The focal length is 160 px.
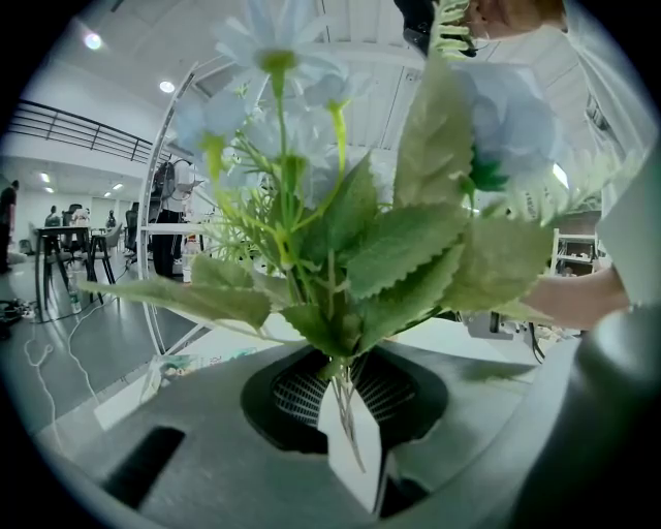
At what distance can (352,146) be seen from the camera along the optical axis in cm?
245.9

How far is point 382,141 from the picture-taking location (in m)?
2.180

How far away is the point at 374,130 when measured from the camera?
197.9 cm
